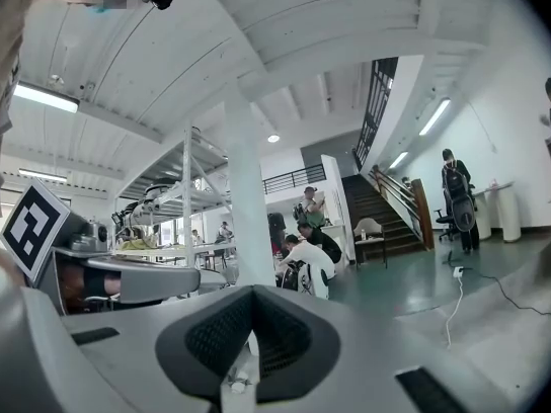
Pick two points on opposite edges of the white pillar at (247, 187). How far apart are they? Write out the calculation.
Physical span ≈ 27.7 cm
Opposite edges: (230, 189), (262, 187)
Span in pixels = √((262 - 230)² + (189 - 187)²) = 32 px
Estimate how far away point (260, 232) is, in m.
1.192
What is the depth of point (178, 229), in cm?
596.5
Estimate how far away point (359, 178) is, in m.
4.686
